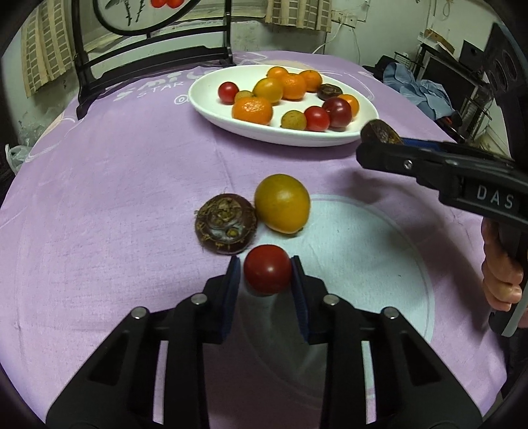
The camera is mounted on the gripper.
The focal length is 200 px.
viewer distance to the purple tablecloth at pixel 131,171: 6 inches
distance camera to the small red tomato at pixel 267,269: 4 inches
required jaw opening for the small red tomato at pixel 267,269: 1 inch
